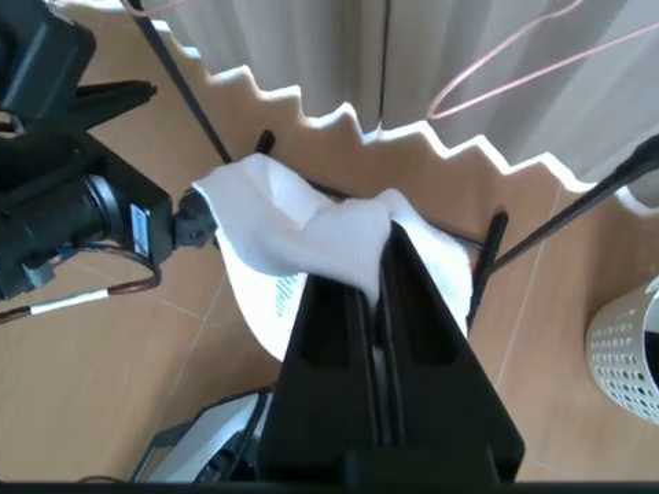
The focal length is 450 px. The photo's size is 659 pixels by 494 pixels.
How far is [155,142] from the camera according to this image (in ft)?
4.760

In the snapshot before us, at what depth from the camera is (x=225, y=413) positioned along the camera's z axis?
0.991 meters

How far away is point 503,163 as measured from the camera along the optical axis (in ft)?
4.389

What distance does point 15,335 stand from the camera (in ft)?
4.300

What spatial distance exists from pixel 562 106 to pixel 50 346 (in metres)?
1.521

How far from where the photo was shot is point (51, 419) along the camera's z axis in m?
1.247

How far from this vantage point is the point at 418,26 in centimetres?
97.4

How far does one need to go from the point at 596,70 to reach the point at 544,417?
0.856 m

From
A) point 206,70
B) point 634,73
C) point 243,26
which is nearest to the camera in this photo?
point 634,73

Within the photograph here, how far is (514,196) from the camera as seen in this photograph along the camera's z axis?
1.319m

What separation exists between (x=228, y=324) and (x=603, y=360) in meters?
0.995

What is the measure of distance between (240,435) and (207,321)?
1.335 feet

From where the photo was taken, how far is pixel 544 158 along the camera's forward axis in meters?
1.293

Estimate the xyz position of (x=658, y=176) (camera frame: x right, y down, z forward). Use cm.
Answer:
(84.4, -18.2, 113.8)

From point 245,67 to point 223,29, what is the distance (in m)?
0.192

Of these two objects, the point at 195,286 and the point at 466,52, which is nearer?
the point at 466,52

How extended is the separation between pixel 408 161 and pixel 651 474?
105.1 centimetres

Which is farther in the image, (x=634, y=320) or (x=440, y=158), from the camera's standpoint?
(x=440, y=158)

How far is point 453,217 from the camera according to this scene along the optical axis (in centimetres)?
131.6

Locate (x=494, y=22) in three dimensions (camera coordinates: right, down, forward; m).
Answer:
(0.331, -0.451, 0.889)

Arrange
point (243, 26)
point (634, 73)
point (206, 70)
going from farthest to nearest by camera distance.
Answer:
point (206, 70) → point (243, 26) → point (634, 73)

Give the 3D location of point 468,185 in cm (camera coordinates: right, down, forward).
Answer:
(41.6, -18.3, 133.8)

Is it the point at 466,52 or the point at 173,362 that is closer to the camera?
the point at 466,52
